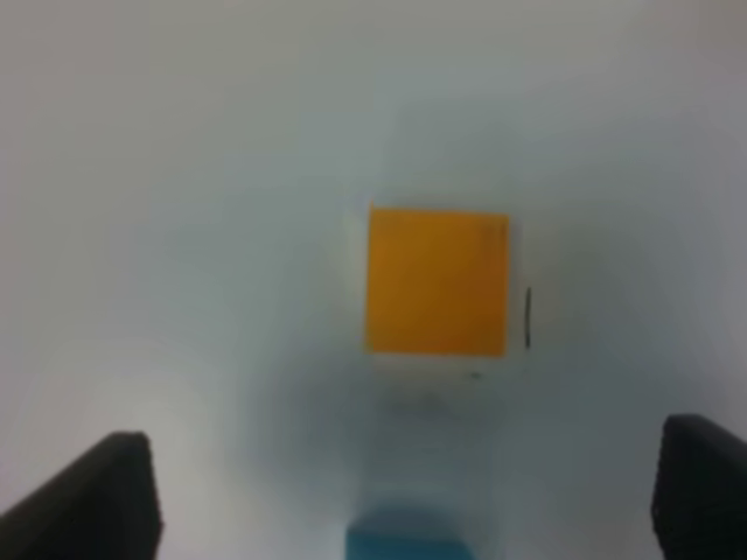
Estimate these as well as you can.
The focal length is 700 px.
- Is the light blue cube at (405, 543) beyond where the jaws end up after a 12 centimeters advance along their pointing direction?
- No.
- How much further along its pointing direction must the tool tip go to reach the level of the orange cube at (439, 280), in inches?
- Approximately 3.1 inches.
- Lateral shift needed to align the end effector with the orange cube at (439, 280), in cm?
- Right: 1.4 centimeters.
